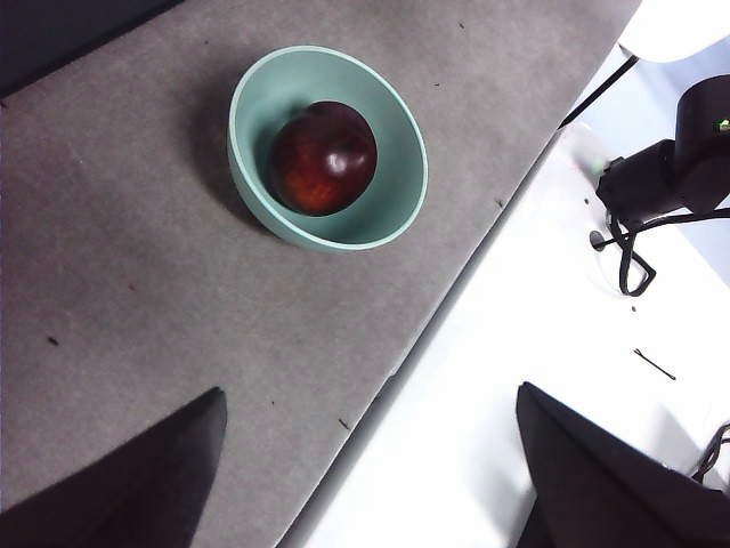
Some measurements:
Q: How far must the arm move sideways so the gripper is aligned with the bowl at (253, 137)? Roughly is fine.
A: 0.07 meters to the left.
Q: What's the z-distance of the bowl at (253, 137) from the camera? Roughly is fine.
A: 0.31 meters.
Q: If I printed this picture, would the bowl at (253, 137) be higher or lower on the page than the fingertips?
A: Higher.
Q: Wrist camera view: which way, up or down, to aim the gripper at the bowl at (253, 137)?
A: Up.
